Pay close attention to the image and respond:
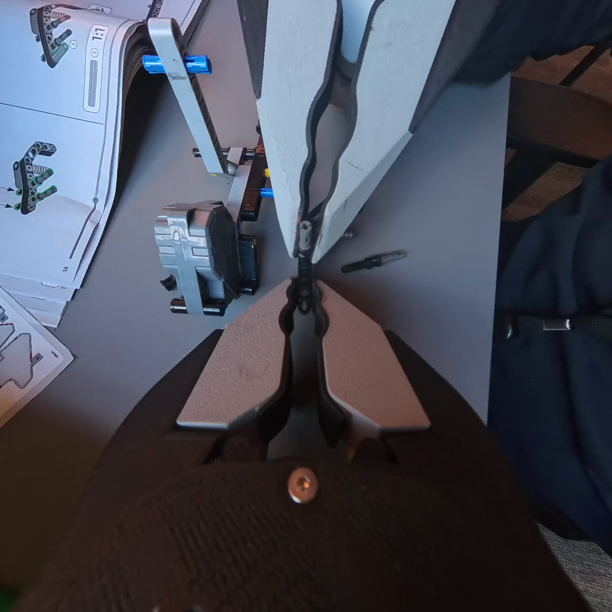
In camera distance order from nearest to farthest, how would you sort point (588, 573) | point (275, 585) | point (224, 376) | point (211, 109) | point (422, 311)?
point (275, 585) < point (224, 376) < point (422, 311) < point (211, 109) < point (588, 573)

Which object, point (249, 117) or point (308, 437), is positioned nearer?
point (308, 437)

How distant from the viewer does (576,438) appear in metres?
0.183

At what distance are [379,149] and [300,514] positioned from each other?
118 millimetres

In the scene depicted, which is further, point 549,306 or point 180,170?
point 549,306

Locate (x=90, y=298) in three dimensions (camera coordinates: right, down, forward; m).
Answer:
(-0.121, -0.004, 0.144)

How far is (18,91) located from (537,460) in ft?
1.443

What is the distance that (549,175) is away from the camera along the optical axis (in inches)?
40.26

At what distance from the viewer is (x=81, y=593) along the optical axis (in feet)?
0.125

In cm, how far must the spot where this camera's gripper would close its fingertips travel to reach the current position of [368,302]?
4.1

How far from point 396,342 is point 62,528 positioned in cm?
17.2

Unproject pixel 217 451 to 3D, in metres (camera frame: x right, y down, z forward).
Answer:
(-0.021, 0.034, 0.060)

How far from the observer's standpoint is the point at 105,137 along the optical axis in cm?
15.0

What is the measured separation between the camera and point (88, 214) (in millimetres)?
152

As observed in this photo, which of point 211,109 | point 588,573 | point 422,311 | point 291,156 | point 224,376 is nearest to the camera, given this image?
point 224,376

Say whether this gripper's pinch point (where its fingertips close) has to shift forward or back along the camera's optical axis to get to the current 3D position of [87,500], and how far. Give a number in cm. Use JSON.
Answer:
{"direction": "back", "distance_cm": 10.1}

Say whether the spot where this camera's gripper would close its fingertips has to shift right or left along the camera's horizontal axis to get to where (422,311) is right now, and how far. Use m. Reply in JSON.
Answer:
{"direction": "right", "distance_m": 0.072}

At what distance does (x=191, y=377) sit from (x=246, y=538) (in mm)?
45

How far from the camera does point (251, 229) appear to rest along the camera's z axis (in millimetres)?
161

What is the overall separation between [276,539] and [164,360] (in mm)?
120

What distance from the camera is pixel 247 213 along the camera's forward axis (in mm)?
134

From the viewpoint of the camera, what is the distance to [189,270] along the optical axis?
0.109 meters

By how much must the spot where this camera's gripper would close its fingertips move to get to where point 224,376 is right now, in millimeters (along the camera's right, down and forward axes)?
(-24, 36, -75)

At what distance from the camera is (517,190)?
0.408 meters

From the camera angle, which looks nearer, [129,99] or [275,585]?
[275,585]

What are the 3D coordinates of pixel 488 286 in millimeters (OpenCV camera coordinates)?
(117, -13, 164)

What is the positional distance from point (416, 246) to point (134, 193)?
0.597ft
